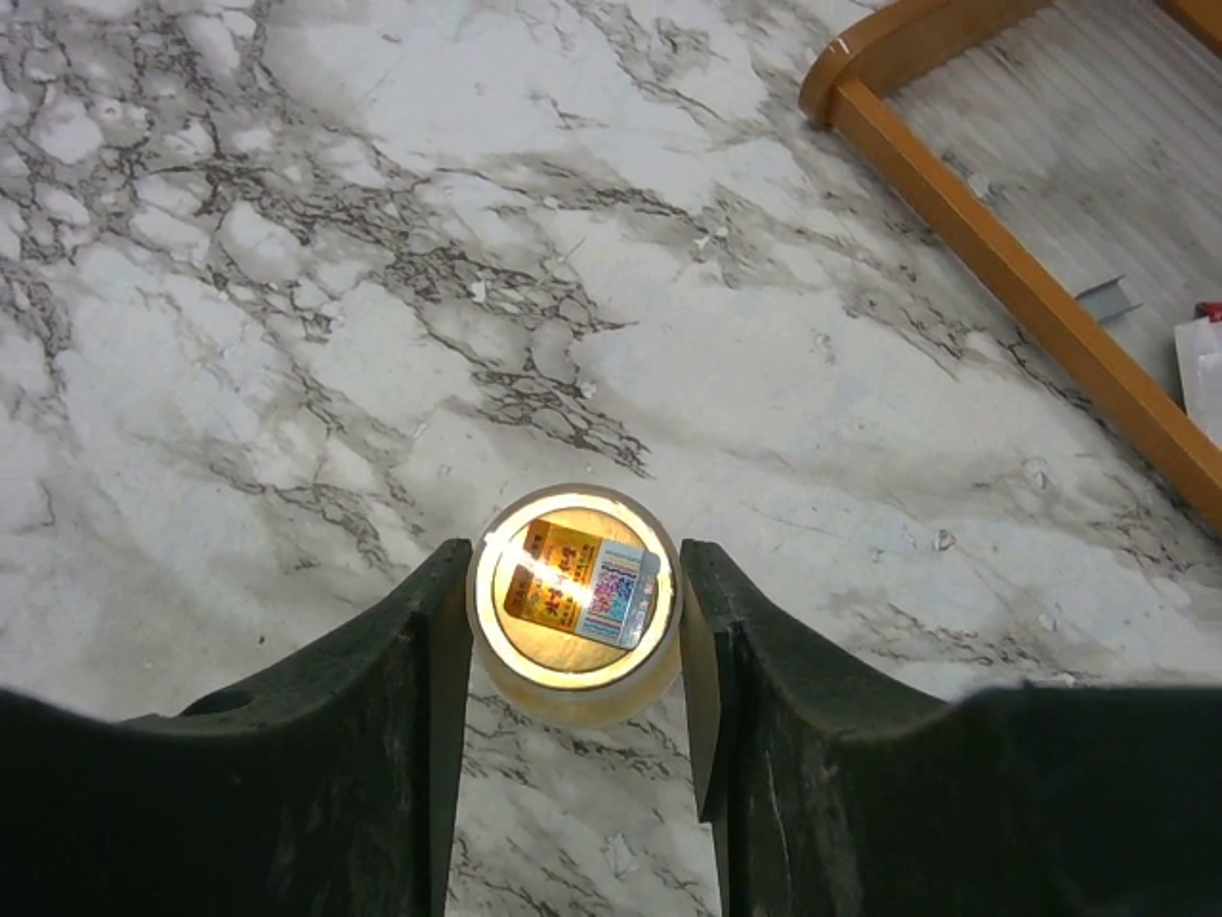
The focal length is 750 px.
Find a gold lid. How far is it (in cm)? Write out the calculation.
Pixel: (558, 660)
Edge pixels: (572, 486), (572, 690)
Apparent span = 690 − 486 = 204 px
True span ≈ 3.7 cm
Distance from the camera = focal length × true span / apparent span = 750 × 3.7 / 204 = 13.6 cm
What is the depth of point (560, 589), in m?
0.133
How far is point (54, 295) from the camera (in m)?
0.263
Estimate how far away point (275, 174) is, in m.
0.284
